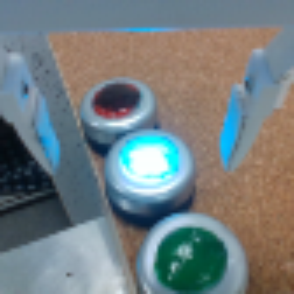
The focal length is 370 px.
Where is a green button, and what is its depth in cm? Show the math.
Pixel: (190, 260)
Edges: (155, 260), (225, 260)
Size in pixels = 225 - 155 = 70 px
Actual size ≈ 4.0 cm
Distance from the camera = focal length * actual size / size in pixels = 370 * 4.0 / 70 = 21.1 cm
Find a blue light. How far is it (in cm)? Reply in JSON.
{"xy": [152, 159], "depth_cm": 25.9}
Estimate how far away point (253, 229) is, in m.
0.267
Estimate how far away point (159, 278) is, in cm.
20.9
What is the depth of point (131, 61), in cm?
41.6
